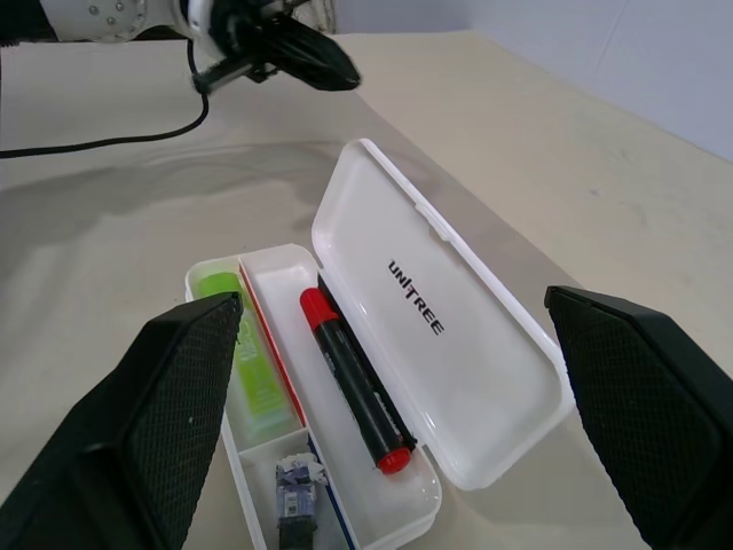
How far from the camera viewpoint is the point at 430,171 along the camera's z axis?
1.505 ft

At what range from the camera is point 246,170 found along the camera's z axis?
403 mm

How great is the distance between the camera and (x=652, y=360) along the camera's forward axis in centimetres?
6.6

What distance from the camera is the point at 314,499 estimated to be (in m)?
0.19

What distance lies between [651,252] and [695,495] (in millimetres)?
404

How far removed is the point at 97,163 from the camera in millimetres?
378

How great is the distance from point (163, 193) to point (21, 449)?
21.6 centimetres

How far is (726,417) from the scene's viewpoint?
5.6cm

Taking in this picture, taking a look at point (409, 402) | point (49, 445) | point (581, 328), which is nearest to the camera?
point (49, 445)

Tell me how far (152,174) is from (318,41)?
0.640ft

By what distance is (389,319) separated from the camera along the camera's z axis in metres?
0.24

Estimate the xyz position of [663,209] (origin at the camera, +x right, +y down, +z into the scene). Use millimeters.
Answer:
(315, -68, 462)

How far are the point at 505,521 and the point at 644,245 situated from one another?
0.31 meters

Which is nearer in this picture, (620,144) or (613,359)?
(613,359)

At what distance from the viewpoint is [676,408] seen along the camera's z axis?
0.201 ft

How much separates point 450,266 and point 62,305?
23.7 cm

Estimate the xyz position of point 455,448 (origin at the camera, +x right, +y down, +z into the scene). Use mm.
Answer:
(43, 80, 206)

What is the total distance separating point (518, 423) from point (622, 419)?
4.42 inches

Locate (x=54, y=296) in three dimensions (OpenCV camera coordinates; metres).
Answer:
(-0.192, 0.014, 0.277)

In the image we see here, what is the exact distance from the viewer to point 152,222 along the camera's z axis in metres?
0.34

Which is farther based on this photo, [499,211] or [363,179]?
[499,211]

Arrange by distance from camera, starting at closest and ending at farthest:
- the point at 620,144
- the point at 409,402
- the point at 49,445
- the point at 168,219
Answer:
the point at 49,445
the point at 409,402
the point at 168,219
the point at 620,144
